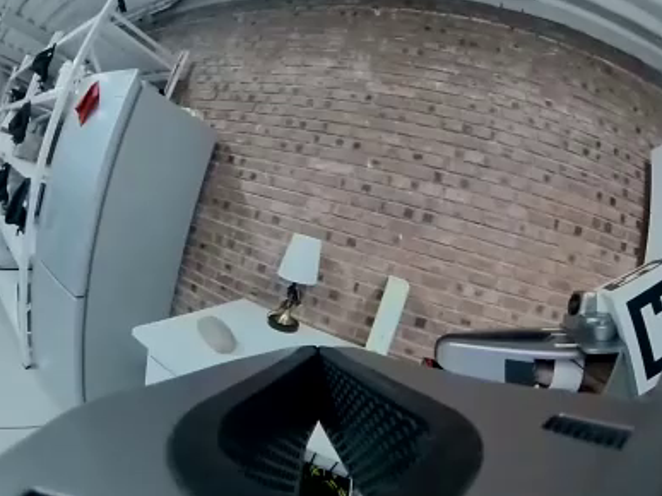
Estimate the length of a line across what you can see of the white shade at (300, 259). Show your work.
Real size: about 18.0 cm
Edge pixels: (295, 283), (307, 236)
Size in pixels = sqrt((307 - 295)^2 + (283 - 236)^2) = 49 px
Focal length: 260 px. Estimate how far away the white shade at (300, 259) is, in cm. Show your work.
Depth = focal length * real size / size in pixels = 260 * 18.0 / 49 = 95.5 cm
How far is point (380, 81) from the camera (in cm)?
112.5
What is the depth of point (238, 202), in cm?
125.0
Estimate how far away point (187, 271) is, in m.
1.293
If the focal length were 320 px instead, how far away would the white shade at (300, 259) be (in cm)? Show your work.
Depth = focal length * real size / size in pixels = 320 * 18.0 / 49 = 117.6 cm
